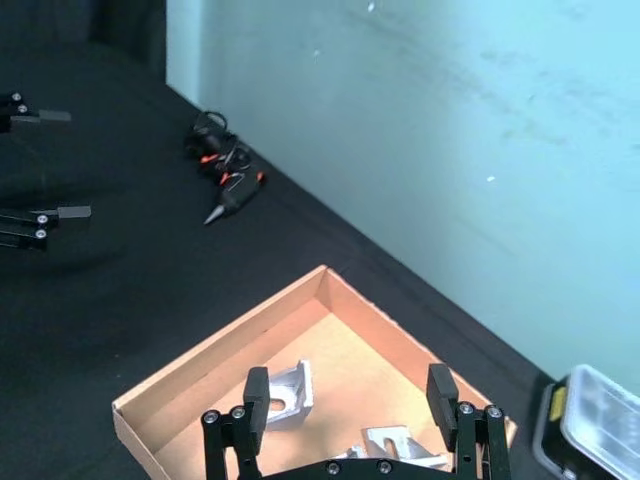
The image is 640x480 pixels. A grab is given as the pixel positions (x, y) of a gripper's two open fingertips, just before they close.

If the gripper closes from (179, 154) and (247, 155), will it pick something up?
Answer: Yes

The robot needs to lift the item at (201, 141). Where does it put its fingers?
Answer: [[195, 163], [257, 163]]

